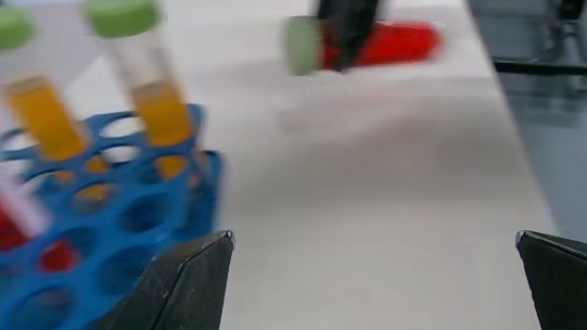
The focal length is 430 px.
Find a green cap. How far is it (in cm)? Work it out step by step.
Pixel: (118, 13)
Edges: (88, 18), (158, 7)
Size in pixels = √((158 − 88)² + (18 − 7)²) = 71 px
Physical size ≈ 3.1 cm
Distance = focal length × physical size / size in pixels = 430 × 3.1 / 71 = 18.8 cm
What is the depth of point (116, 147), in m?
0.25
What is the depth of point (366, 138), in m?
0.30
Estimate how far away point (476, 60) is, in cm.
37.9
